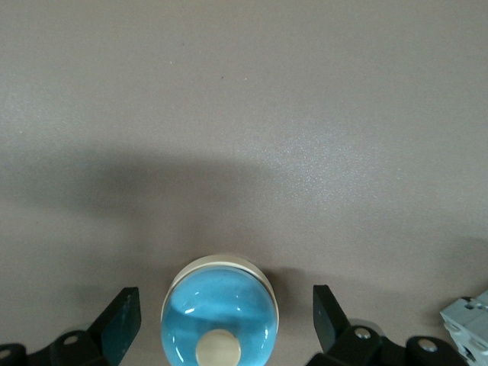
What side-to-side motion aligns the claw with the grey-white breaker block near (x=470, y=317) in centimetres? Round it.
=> Maybe 13 centimeters to the right.
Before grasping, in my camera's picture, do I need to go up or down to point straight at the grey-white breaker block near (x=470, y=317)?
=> Shift down, then it points at the grey-white breaker block near (x=470, y=317).
